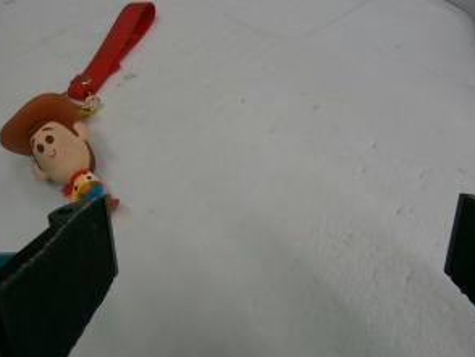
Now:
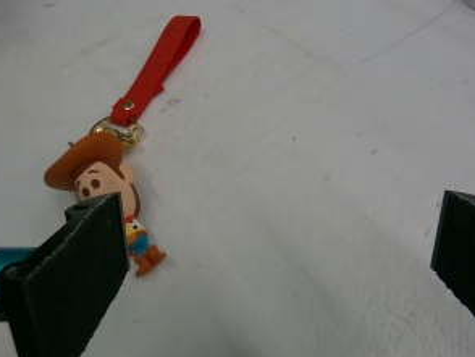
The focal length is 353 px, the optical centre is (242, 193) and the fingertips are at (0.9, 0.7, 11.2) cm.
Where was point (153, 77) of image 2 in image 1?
[109, 56]
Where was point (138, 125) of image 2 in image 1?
[94, 96]
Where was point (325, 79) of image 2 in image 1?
[272, 51]
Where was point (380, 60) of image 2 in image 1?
[322, 33]
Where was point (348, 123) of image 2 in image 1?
[292, 85]
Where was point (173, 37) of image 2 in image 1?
[128, 21]
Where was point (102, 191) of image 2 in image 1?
[57, 147]
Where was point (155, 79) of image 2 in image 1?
[112, 59]
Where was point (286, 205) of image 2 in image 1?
[235, 155]
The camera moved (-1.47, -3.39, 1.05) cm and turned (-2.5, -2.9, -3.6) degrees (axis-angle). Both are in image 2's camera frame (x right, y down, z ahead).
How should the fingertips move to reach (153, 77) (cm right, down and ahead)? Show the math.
Match in image 1: (109, 56)
Lens distortion: small
With the camera's turn undone = (109, 56) rotated by (2.5, 2.9, 3.6) degrees = (136, 33)
Parallax in y = 33 − 77 = -44 px
Pixels from centre = 33 − 193 = -160 px
Depth = (focal length × move down − pixels from centre × move ahead) ÷ parallax = (353 × (-3.39) − (-160) × 1.05) ÷ (-44) = (-1196.67 − (-168)) ÷ (-44) = -1028.67 ÷ (-44) = 23.4 cm
Right of the camera = (x − centre x) × depth ÷ focal length = (153 − 242) × 23.4 ÷ 353 = -5.9 cm
Down from the camera = (y − centre y) × depth ÷ focal length = (77 − 193) × 23.4 ÷ 353 = -7.7 cm
From the fingertips = (right, down, depth) − fingertips = (-5.9, -7.7, 23.4) − (0.9, 0.7, 11.2) = (-6.8, -8.4, 12.2) cm
Between the fingers? no
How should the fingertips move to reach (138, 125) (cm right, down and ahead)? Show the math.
Match in image 1: (94, 96)
Lens distortion: small
With the camera's turn undone = (94, 96) rotated by (2.5, 2.9, 3.6) degrees = (120, 73)
Parallax in y = 73 − 125 = -52 px
Pixels from centre = 73 − 193 = -120 px
Depth = (focal length × move down − pixels from centre × move ahead) ÷ parallax = (353 × (-3.39) − (-120) × 1.05) ÷ (-52) = (-1196.67 − (-126)) ÷ (-52) = -1070.67 ÷ (-52) = 20.6 cm
Right of the camera = (x − centre x) × depth ÷ focal length = (138 − 242) × 20.6 ÷ 353 = -6.1 cm
Down from the camera = (y − centre y) × depth ÷ focal length = (125 − 193) × 20.6 ÷ 353 = -4.0 cm
From the fingertips = (right, down, depth) − fingertips = (-6.1, -4.0, 20.6) − (0.9, 0.7, 11.2) = (-7.0, -4.7, 9.4) cm
Between the fingers? no
